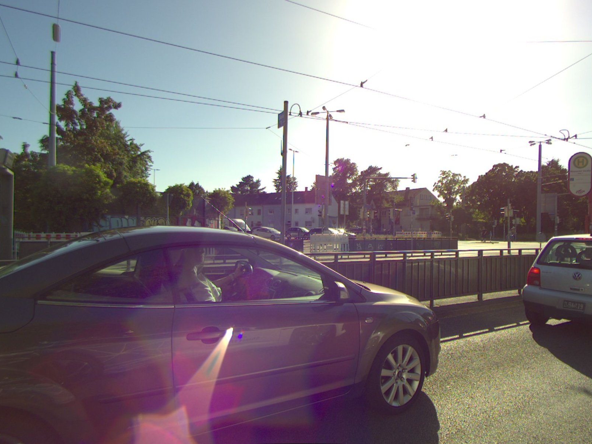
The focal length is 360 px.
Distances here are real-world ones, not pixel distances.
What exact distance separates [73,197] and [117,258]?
70.0 ft

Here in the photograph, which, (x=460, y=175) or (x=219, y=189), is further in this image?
(x=460, y=175)

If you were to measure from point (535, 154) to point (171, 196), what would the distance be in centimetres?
4742

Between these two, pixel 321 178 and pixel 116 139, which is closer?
pixel 321 178

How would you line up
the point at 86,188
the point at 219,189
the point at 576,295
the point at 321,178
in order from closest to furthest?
the point at 576,295 < the point at 86,188 < the point at 219,189 < the point at 321,178

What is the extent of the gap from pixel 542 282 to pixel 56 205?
70.7 ft

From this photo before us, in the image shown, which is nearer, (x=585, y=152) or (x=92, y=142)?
(x=585, y=152)

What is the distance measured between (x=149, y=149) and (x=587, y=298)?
51.2 m

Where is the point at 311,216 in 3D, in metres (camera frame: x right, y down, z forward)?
(3.42, -1.20, 78.51)

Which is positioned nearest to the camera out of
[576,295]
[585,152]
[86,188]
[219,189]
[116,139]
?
[576,295]

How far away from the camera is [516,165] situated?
77015 mm

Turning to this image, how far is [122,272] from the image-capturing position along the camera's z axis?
10.5 feet

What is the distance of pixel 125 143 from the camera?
46590mm

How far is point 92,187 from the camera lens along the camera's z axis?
66.8 ft

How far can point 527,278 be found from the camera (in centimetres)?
578

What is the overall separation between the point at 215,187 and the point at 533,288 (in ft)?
90.4

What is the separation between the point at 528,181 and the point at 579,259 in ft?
215

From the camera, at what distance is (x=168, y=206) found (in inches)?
963

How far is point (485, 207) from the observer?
7696 cm

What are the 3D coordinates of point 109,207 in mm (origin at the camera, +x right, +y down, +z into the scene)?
(-10977, -834, 21687)

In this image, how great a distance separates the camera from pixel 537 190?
158ft

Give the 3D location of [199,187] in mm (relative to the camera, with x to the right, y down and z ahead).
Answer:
(-9933, -3415, 37875)

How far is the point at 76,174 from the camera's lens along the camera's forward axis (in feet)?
67.0
